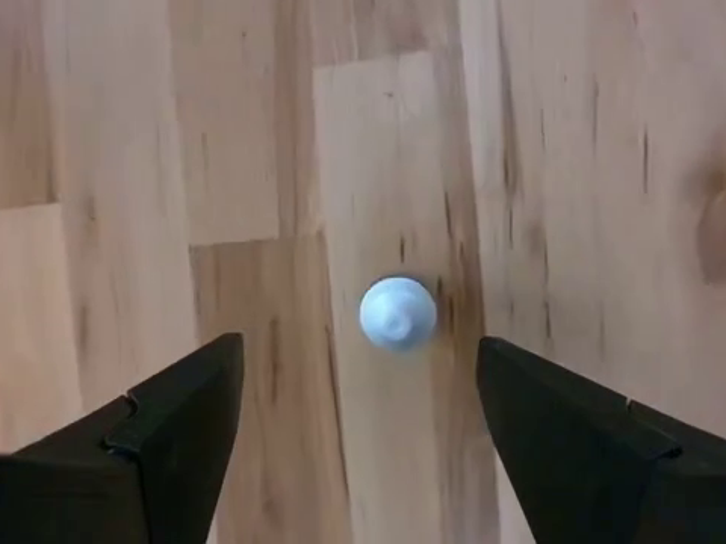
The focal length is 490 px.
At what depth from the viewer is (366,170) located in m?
0.145

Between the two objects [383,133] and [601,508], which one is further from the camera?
[383,133]

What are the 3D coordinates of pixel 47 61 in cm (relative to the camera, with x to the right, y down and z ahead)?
(-10.4, -7.0, 15.3)

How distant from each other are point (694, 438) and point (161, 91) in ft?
0.514

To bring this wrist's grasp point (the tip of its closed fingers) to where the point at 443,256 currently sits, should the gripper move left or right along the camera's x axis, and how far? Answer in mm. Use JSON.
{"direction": "right", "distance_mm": 21}

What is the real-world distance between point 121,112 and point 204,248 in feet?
0.170

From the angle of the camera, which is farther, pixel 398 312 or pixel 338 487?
pixel 338 487

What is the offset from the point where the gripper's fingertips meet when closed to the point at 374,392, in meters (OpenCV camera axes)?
(0.002, 0.016, 0.037)

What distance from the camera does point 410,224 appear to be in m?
0.144

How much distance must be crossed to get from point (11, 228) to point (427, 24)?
0.488ft

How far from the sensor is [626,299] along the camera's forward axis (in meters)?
0.140

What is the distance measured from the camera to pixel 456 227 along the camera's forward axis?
143 mm

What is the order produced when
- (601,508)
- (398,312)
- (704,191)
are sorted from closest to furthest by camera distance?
(601,508) < (398,312) < (704,191)

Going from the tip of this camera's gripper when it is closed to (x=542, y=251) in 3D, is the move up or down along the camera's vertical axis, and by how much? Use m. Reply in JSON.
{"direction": "up", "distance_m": 0.026}

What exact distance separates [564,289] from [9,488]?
0.444 ft

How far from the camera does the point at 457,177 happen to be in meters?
0.143

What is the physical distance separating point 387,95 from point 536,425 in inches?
3.91

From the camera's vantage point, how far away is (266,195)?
0.484 ft

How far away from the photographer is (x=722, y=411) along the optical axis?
13.8 centimetres

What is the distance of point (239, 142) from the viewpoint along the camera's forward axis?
148 mm

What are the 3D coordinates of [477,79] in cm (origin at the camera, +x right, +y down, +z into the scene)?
(3.2, -5.5, 14.1)

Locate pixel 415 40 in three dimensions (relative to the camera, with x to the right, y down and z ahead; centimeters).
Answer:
(1.5, -6.7, 14.2)

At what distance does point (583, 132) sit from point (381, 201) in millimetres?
58

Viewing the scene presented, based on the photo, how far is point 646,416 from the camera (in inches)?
2.90

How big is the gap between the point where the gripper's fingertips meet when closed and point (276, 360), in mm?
49

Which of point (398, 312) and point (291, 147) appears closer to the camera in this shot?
point (398, 312)

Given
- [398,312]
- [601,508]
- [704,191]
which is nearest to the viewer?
[601,508]
